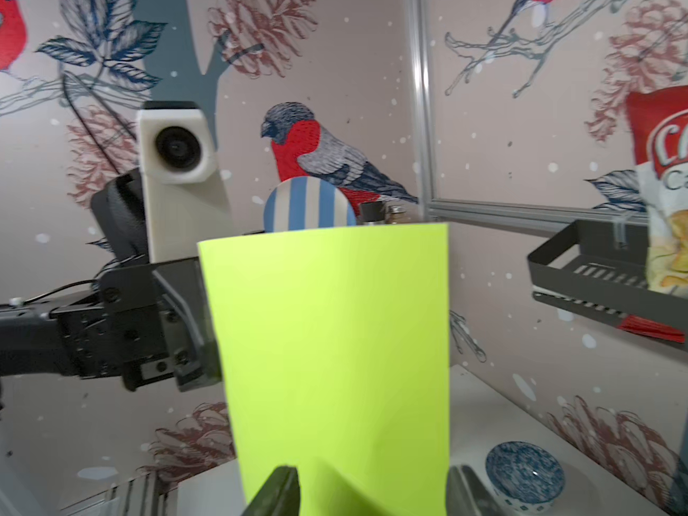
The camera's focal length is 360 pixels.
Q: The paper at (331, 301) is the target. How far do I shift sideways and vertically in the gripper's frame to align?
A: 0.011 meters to the left / 0.042 meters up
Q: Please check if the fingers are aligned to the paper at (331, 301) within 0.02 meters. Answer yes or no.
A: no
